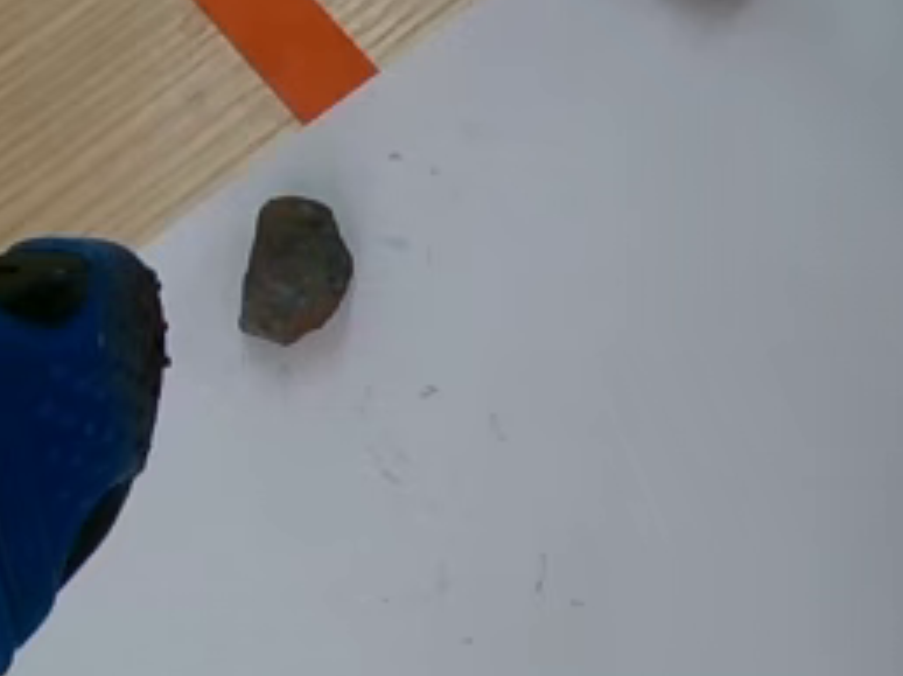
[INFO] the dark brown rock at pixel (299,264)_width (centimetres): 1.9
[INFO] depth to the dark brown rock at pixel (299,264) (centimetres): 25.4
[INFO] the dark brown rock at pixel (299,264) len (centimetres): 2.8
